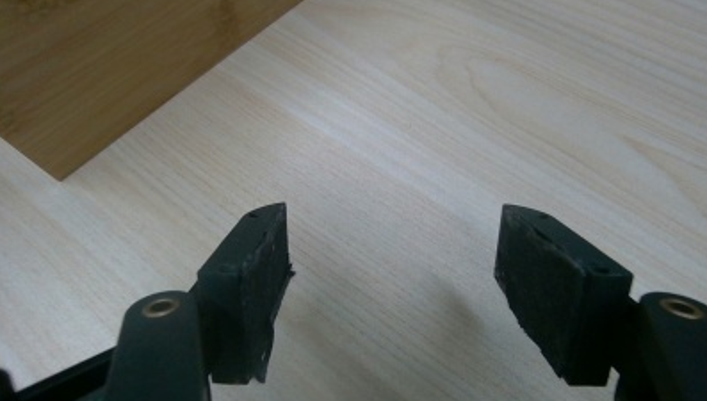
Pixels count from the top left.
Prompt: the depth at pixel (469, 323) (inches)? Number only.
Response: 4.5

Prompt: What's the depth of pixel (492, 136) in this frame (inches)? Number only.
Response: 5.8

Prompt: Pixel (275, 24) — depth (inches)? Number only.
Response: 6.9

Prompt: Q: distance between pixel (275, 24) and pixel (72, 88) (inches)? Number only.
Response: 3.5

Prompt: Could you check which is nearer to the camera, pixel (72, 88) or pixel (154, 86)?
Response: pixel (72, 88)

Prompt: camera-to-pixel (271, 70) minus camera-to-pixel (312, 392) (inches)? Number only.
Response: 2.3

